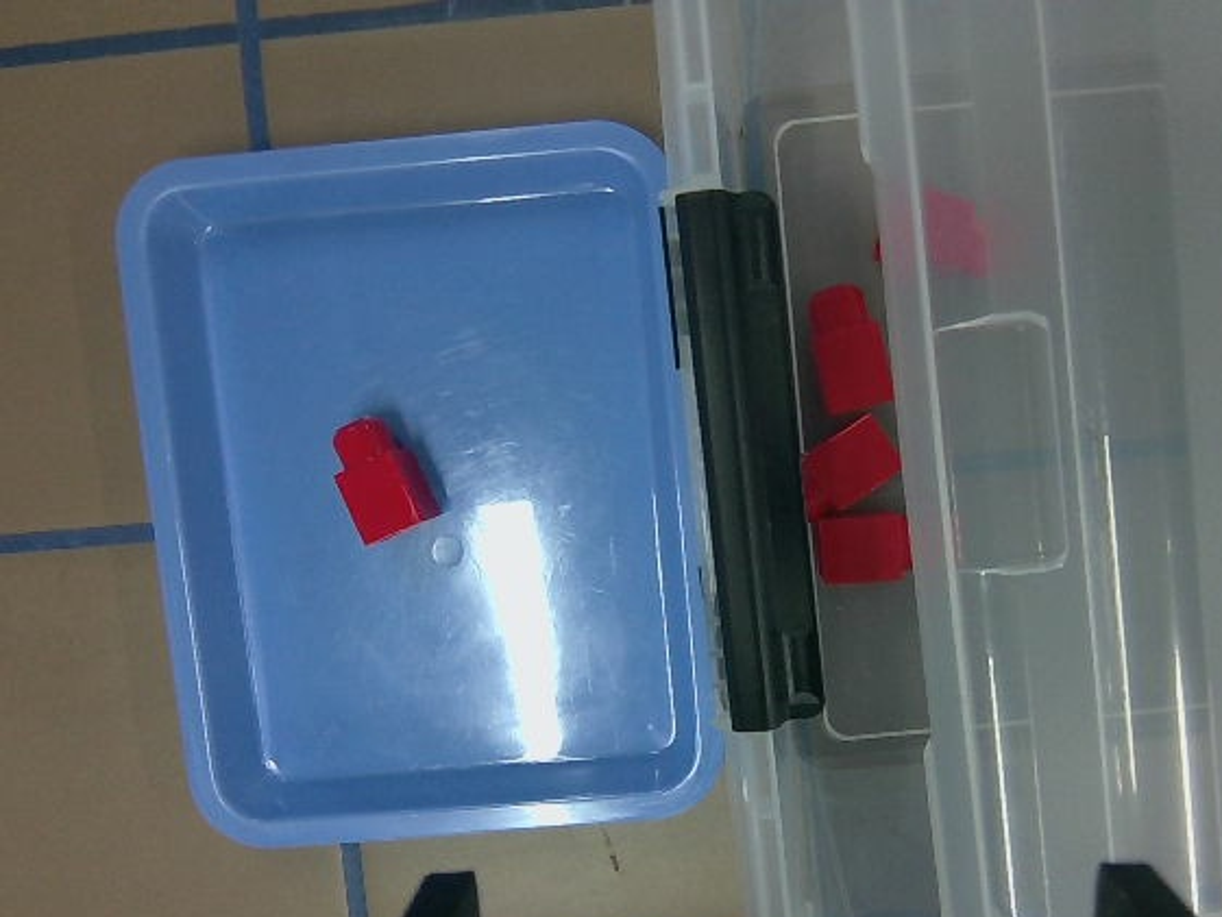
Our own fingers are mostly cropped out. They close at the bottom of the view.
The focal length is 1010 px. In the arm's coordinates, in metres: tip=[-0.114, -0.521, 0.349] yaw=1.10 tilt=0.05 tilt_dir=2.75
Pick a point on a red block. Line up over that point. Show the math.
Red block: at (384, 488)
Going straight down, the gripper lands at: (746, 664)
Error right in the image ≈ -0.167 m
Error up in the image ≈ 0.059 m
Image right, in the arm's axes = (cos(yaw), sin(yaw)) = (cos(1.10), sin(1.10)) = (0.454, 0.891)
Image up, in the arm's axes = (-sin(yaw), cos(yaw)) = (-0.891, 0.454)
Move = error right × image right + error up × image up = -0.167 × (0.454, 0.891) + 0.059 × (-0.891, 0.454) = (-0.128, -0.122) m
New position = tip + move = (-0.114, -0.521) + (-0.128, -0.122) = (-0.242, -0.643) m
Distance to move = √((-0.128)² + (-0.122)²) = 0.177 m
Already lined up (within 0.02 m)? 0.177 ≥ 0.02, so no
